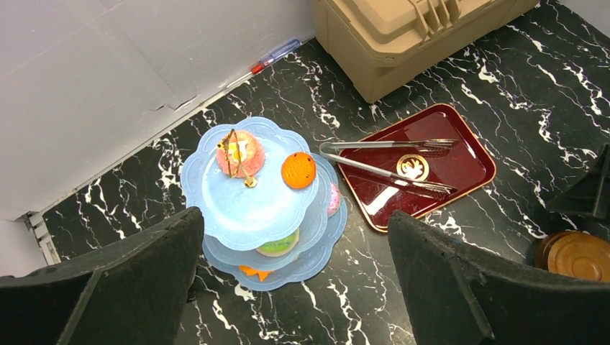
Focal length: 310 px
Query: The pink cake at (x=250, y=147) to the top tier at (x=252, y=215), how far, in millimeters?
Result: approximately 76 millimeters
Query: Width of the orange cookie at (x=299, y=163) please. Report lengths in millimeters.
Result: approximately 40 millimeters
